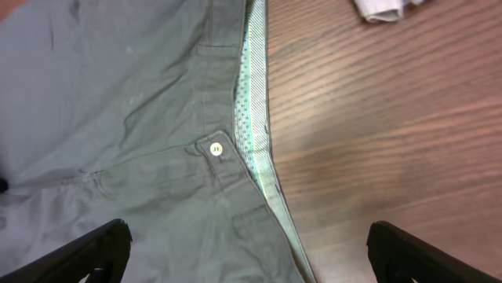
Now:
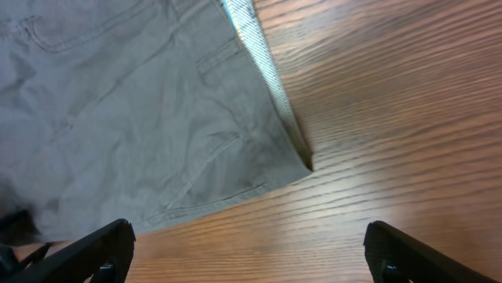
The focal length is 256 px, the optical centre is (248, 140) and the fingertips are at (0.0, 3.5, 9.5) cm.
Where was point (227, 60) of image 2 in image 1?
[257, 220]
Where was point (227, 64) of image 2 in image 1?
[257, 223]
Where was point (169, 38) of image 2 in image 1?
[213, 201]
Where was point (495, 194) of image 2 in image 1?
out of view
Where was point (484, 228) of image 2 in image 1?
out of view
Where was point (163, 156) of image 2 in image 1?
out of view
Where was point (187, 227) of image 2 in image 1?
out of view
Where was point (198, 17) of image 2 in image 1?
[238, 189]
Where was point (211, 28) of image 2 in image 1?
[246, 197]
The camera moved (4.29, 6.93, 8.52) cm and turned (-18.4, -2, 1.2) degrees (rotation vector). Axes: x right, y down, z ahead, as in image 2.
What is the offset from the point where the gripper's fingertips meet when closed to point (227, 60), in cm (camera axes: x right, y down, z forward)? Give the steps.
Match in image 1: (257, 220)
Lens distortion: small
Without the rotation = (257, 220) rotated by (18.4, 2, -1.2) degrees = (266, 135)
Disparity in y = 135 - 60 = 75 px
Pixels from centre = 135 - 140 = -5 px
Depth = (focal length * move down - pixels from centre * move ahead) / disparity = (256 * 6.93 - (-5) * 8.52) / 75 = (1774.08 - (-42.6)) / 75 = 1816.68 / 75 = 24.2 cm
Right of the camera = (x - centre x) * depth / focal length = (227 - 248) * 24.2 / 256 = -2.0 cm
Down from the camera = (y - centre y) * depth / focal length = (60 - 140) * 24.2 / 256 = -7.6 cm
From the fingertips = (right, down, depth) - fingertips = (-2.0, -7.6, 24.2) - (0.0, 3.5, 9.5) = (-2.0, -11.1, 14.7) cm
Would closing now pinch that exact spot? no
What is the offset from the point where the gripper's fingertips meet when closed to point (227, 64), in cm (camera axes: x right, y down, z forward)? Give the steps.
Match in image 1: (257, 223)
Lens distortion: small
Without the rotation = (257, 223) rotated by (18.4, 2, -1.2) degrees = (266, 138)
Disparity in y = 138 - 64 = 74 px
Pixels from centre = 138 - 140 = -2 px
Depth = (focal length * move down - pixels from centre * move ahead) / disparity = (256 * 6.93 - (-2) * 8.52) / 74 = (1774.08 - (-17.04)) / 74 = 1791.12 / 74 = 24.2 cm
Right of the camera = (x - centre x) * depth / focal length = (227 - 248) * 24.2 / 256 = -2.0 cm
Down from the camera = (y - centre y) * depth / focal length = (64 - 140) * 24.2 / 256 = -7.2 cm
From the fingertips = (right, down, depth) - fingertips = (-2.0, -7.2, 24.2) - (0.0, 3.5, 9.5) = (-2.0, -10.7, 14.7) cm
Would closing now pinch that exact spot? no
